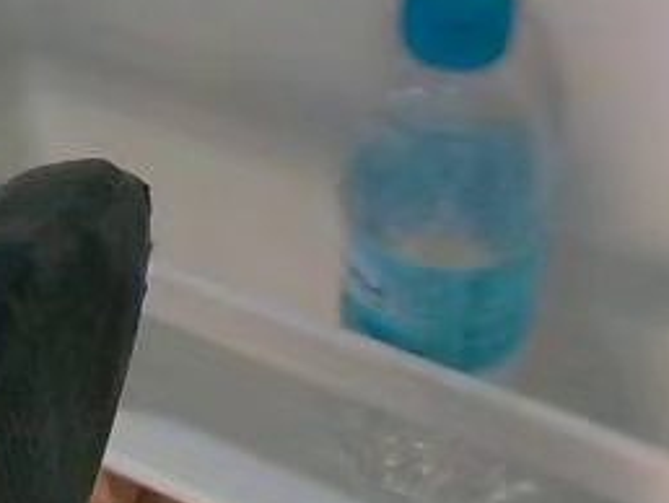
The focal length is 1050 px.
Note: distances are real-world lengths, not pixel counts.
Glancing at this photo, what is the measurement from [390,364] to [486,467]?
6.3 centimetres

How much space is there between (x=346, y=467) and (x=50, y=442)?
0.30m

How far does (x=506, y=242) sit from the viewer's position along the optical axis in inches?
11.70

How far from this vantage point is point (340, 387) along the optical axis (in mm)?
331

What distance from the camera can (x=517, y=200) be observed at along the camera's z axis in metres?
0.29

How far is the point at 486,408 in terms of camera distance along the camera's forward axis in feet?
1.00

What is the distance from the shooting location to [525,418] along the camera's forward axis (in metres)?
0.30

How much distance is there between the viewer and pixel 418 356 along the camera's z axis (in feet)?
1.03

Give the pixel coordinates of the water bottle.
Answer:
[449,180]

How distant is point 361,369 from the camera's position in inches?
12.54

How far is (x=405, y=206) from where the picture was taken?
0.29 meters

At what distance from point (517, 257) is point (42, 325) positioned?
23.8 centimetres

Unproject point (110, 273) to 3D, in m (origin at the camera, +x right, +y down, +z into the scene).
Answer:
(-0.019, 0.002, 0.094)

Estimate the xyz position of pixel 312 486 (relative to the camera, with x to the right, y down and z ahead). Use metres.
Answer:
(-0.007, 0.082, 0.381)
